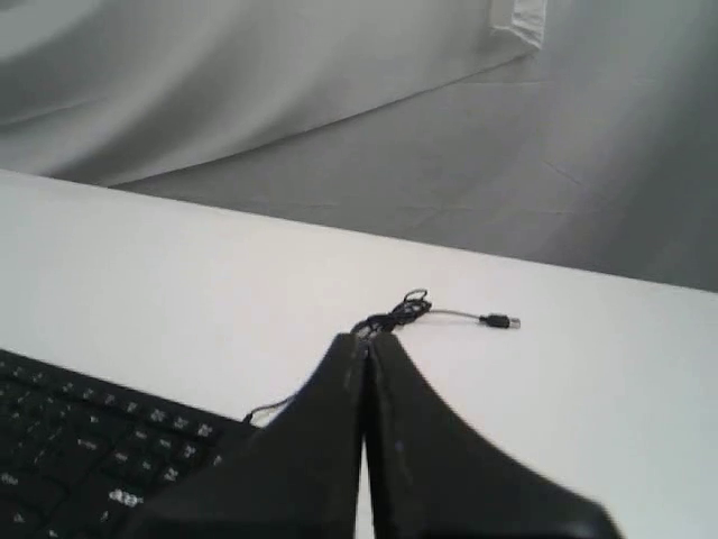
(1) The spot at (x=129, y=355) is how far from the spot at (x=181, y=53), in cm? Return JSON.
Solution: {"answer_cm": 83.0}
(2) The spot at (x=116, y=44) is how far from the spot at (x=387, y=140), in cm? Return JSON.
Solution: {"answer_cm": 59.9}
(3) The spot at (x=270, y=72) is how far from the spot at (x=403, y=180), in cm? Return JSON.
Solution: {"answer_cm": 35.0}
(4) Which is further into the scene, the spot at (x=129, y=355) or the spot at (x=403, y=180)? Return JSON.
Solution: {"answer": "spot at (x=403, y=180)"}
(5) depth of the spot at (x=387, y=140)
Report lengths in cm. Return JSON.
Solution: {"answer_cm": 114.4}
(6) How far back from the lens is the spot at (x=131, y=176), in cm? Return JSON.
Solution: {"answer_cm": 128.6}
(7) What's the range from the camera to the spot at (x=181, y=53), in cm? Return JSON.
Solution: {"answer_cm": 114.1}
